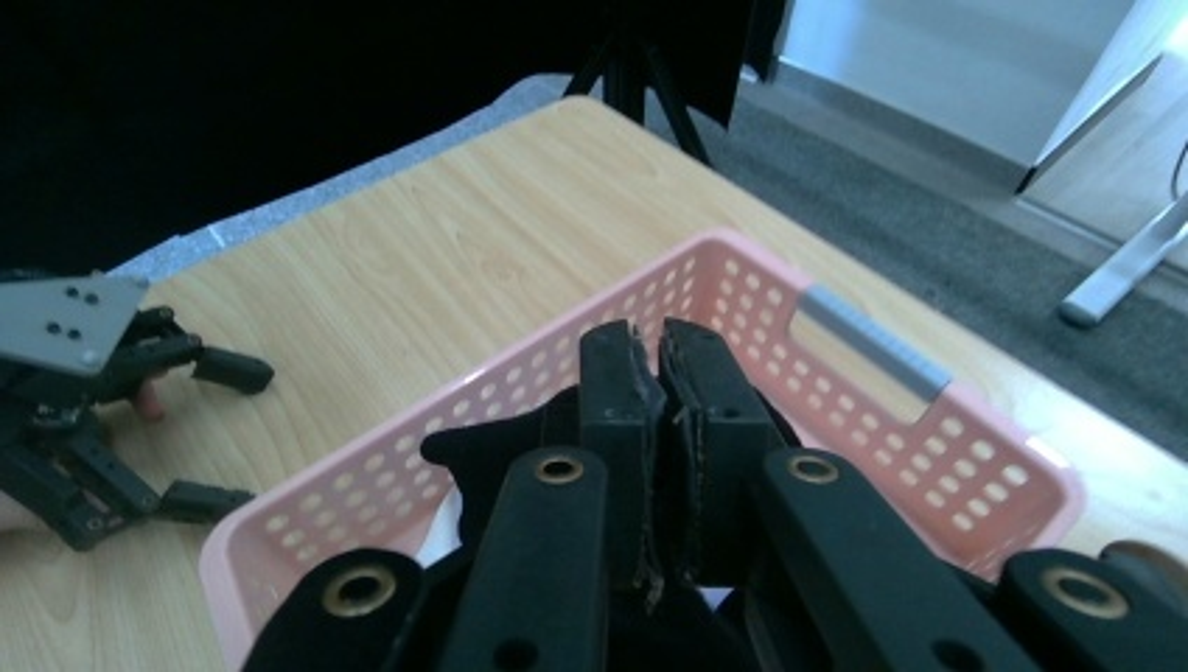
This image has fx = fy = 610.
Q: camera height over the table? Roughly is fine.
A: roughly 12 inches
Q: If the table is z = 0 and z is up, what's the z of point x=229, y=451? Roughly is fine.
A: roughly 0 inches
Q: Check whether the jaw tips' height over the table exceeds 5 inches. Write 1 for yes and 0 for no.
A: 1
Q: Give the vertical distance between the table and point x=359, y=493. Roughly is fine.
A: roughly 2 inches
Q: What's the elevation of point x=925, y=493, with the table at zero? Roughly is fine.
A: roughly 1 inch
